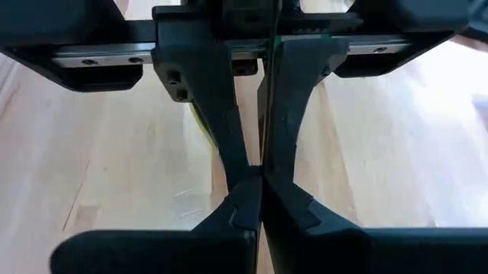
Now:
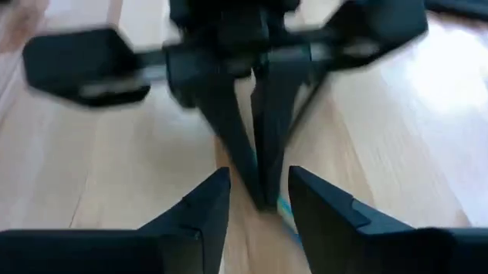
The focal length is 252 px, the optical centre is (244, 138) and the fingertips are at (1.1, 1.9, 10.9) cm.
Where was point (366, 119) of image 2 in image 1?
[358, 132]
